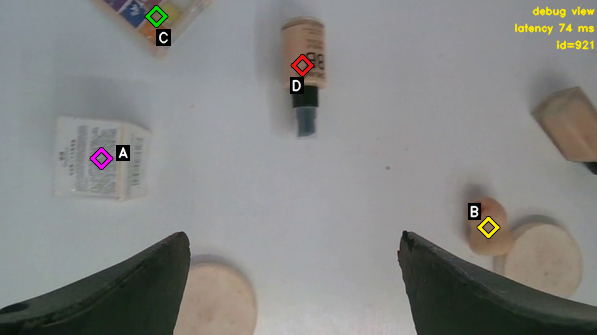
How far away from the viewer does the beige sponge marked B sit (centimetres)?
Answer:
31.9 cm.
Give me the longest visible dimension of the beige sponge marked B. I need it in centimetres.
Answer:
5.5 cm.
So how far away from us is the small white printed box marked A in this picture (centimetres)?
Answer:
24.7 cm.
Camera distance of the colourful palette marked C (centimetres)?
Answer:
29.5 cm.
